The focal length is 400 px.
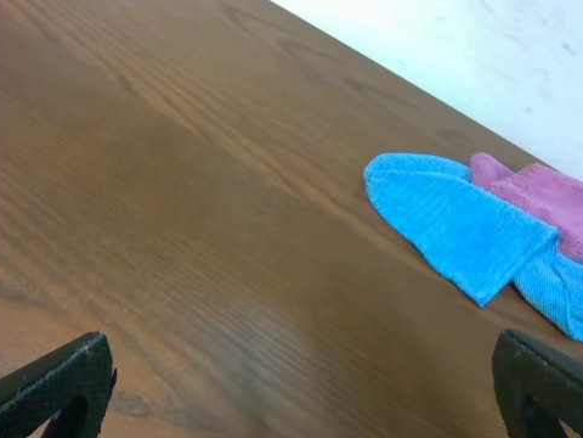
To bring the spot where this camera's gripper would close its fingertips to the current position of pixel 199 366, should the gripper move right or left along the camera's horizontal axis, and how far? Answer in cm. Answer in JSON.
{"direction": "left", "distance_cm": 5.1}

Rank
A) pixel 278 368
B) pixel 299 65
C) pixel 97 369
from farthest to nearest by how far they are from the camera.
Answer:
pixel 299 65, pixel 278 368, pixel 97 369

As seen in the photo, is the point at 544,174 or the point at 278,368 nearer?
the point at 278,368

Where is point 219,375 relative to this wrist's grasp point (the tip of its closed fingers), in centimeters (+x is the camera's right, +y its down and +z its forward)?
(-4.1, 5.2, 12.3)

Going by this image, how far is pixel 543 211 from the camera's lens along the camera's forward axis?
37.6 cm

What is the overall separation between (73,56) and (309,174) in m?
0.23

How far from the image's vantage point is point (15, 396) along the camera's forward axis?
0.215ft

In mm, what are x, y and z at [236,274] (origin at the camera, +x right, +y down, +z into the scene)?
(-37, 37, 263)

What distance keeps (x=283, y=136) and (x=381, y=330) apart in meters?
0.20

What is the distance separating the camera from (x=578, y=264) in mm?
358

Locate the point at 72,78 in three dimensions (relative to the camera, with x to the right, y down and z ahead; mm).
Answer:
(-184, -118, 330)

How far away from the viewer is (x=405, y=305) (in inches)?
11.60

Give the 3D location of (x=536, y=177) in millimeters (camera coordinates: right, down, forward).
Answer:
(266, -46, 422)

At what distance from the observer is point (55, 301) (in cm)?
21.3

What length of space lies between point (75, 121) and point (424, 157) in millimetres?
316

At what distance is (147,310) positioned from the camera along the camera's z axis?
0.23 m

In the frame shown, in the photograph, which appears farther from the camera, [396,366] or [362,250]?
[362,250]

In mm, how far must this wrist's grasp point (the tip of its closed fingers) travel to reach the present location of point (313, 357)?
158

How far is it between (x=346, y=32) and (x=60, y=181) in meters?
0.48

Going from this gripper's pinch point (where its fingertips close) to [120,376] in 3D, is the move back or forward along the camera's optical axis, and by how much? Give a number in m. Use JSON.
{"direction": "forward", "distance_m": 0.106}

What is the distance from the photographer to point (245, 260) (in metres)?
0.27

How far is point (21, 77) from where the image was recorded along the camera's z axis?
31.2 cm

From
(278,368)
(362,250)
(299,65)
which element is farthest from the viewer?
(299,65)

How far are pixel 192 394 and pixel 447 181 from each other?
27.8cm

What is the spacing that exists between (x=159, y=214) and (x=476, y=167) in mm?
330

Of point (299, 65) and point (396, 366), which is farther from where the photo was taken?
point (299, 65)

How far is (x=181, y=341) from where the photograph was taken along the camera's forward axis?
22.3 cm
